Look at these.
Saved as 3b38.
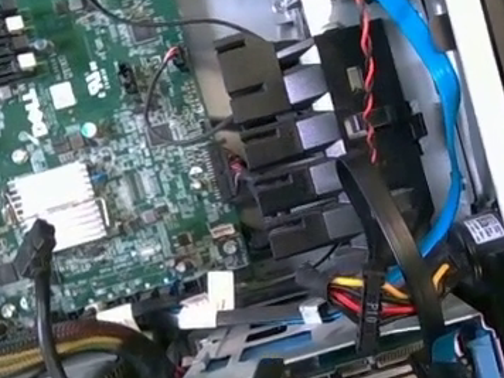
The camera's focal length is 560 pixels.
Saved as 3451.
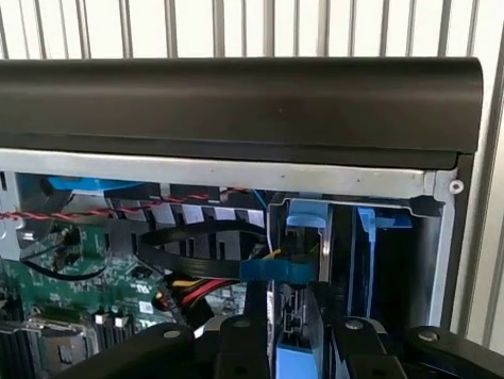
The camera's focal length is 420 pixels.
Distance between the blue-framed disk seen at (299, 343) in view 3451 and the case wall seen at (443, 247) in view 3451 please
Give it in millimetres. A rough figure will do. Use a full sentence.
The real-world distance between the blue-framed disk seen at (299, 343) in view 3451 and the case wall seen at (443, 247) in view 3451 is approximately 87 mm.
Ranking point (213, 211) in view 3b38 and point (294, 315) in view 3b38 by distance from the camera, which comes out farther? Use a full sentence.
Of the two, point (213, 211) in view 3b38 and point (294, 315) in view 3b38, the farther is point (213, 211) in view 3b38.
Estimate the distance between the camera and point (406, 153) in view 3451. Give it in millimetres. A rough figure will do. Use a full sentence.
The range from the camera to point (406, 153) in view 3451 is 147 mm.
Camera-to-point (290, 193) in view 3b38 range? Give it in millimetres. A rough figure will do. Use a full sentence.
Seen from the camera, point (290, 193) in view 3b38 lies at a depth of 248 mm.
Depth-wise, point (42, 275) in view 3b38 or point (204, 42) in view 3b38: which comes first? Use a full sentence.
Between point (204, 42) in view 3b38 and point (42, 275) in view 3b38, the nearer to the camera turns out to be point (42, 275) in view 3b38.
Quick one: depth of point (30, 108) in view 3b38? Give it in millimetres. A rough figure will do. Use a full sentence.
Point (30, 108) in view 3b38 is at a depth of 336 mm.
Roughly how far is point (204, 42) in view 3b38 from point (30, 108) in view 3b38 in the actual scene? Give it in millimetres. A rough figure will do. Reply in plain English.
Straight-line distance, point (204, 42) in view 3b38 to point (30, 108) in view 3b38: 106 mm.
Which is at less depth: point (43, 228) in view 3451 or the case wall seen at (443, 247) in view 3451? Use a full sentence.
Depth-wise, of point (43, 228) in view 3451 and the case wall seen at (443, 247) in view 3451, the nearer is the case wall seen at (443, 247) in view 3451.
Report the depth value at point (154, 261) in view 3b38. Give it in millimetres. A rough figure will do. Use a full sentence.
Point (154, 261) in view 3b38 lies at roughly 330 mm from the camera.
